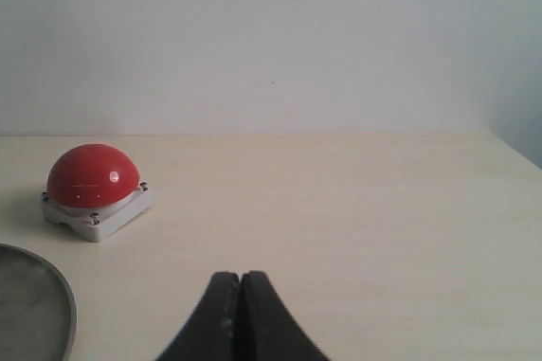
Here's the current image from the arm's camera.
Teleop here, how wide is the red button so I can set the jaws? A rough figure will do. Tell me briefly. I'd estimate 0.08 m.
